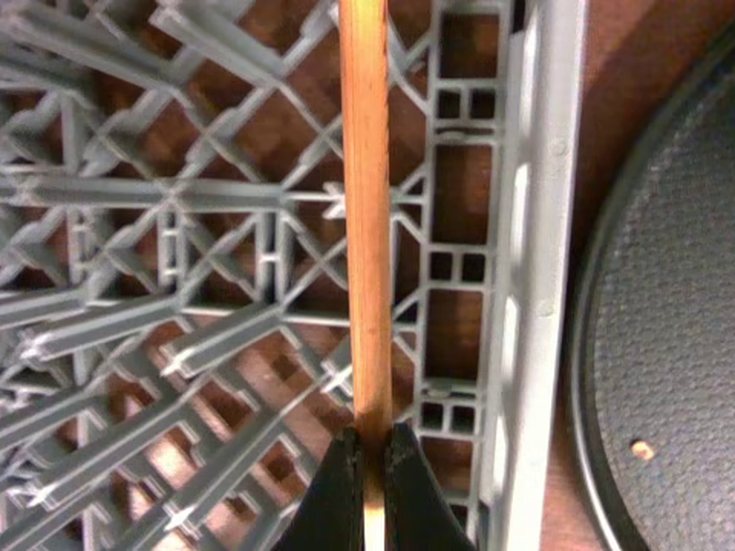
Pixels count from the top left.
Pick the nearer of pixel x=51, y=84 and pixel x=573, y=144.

Pixel x=573, y=144.

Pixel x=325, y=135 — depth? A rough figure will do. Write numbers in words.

Twenty-one centimetres.

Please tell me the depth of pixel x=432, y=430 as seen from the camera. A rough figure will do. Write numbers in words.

Twenty-two centimetres.

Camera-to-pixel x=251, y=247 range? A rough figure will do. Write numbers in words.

Twenty-three centimetres.

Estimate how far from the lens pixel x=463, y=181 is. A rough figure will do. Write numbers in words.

Twenty-one centimetres.

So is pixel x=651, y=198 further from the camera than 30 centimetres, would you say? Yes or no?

No.

